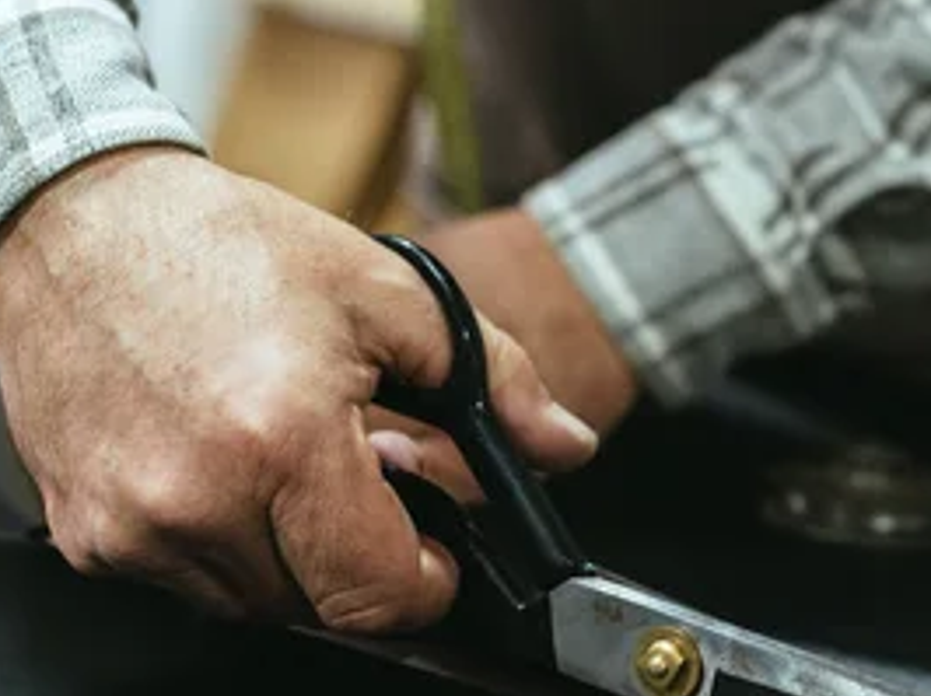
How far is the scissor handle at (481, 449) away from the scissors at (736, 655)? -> 8.7 cm
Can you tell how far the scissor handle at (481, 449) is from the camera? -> 86.9 cm
